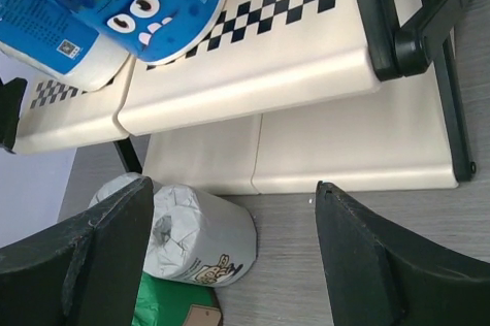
Would you need to slide right to line up with the green roll at pixel (176, 323)?
no

How far in front of the end effector tip, along its axis, is the green roll at pixel (176, 323), in millimeters?
46mm along the approach axis.

